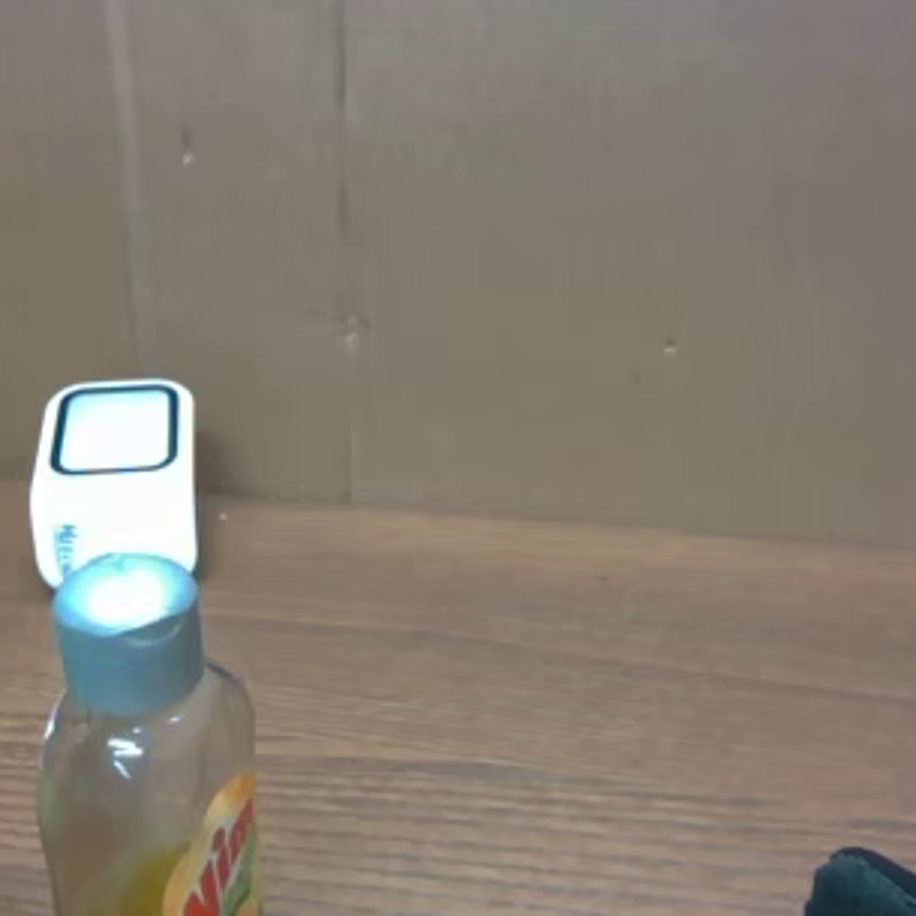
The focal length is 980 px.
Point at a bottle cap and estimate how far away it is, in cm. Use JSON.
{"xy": [127, 596], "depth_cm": 20.6}
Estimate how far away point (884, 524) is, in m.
0.569
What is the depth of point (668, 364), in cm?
56.5
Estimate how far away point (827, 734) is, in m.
0.421
